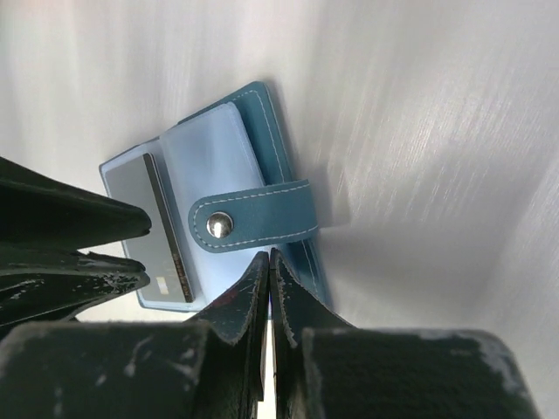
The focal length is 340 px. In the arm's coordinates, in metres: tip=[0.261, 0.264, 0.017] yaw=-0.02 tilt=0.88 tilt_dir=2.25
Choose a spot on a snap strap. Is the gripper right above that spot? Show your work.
Snap strap: at (258, 223)
Spot straight below the gripper: (279, 254)
Error right in the image: about 0.009 m (measured parallel to the ground, though from here the point appears left of the landing spot)
Error up in the image: about 0.021 m
Image right, in the arm's axes = (cos(yaw), sin(yaw)) = (cos(-0.02), sin(-0.02)) = (1.000, -0.020)
Image up, in the arm's axes = (-sin(yaw), cos(yaw)) = (0.020, 1.000)
Move = error right * image right + error up * image up = 0.009 * (1.000, -0.020) + 0.021 * (0.020, 1.000) = (0.009, 0.021) m
Target = tip + move = (0.261, 0.264) + (0.009, 0.021) = (0.270, 0.285) m
Length of the move = sqrt(0.009^2 + 0.021^2) = 0.023 m
Lined up (within 0.02 m)? 0.023 >= 0.02, so no
